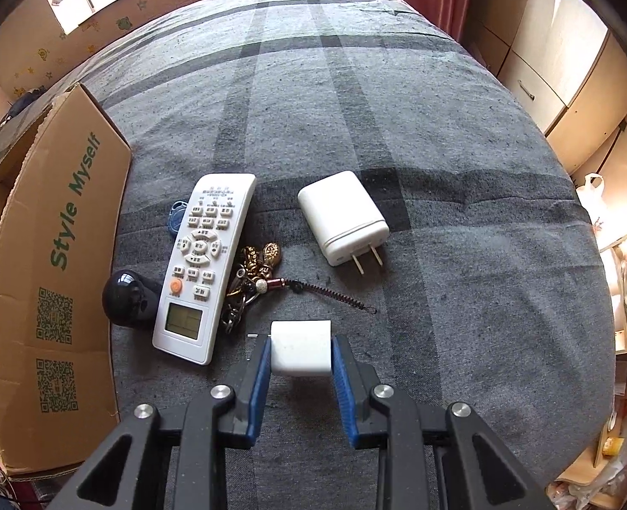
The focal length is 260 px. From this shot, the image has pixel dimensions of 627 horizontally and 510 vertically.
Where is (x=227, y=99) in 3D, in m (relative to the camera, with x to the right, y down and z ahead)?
(-0.092, -0.175, 0.241)

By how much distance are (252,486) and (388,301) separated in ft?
0.48

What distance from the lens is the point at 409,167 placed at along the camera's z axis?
18.8 cm

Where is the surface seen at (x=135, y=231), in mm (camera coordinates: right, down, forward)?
(-152, -24, 186)

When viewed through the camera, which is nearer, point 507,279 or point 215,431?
point 215,431

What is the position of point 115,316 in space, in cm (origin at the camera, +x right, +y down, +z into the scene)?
(-12.5, 3.6, 12.7)

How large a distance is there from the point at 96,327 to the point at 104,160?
14.9cm

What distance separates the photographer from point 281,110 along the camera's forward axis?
22.3cm

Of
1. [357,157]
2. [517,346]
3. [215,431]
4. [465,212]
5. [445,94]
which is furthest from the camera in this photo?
[445,94]

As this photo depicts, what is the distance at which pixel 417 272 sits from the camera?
15.9 centimetres

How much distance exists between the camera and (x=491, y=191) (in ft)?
0.58

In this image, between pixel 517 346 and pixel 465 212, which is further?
pixel 465 212

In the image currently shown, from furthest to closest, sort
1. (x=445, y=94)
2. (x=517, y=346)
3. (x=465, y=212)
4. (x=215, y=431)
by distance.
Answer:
(x=445, y=94)
(x=465, y=212)
(x=517, y=346)
(x=215, y=431)

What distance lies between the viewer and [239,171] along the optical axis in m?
0.20

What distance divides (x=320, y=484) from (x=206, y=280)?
148 millimetres

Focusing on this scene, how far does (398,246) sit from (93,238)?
231 mm

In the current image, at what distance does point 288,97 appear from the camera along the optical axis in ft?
0.76

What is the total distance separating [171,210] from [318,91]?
18.6cm

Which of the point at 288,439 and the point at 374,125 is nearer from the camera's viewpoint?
the point at 288,439

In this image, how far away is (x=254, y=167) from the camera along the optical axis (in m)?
0.20

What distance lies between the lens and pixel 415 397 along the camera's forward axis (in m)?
0.13

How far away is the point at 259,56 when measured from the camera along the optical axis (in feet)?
0.92

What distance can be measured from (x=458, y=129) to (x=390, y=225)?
0.14m
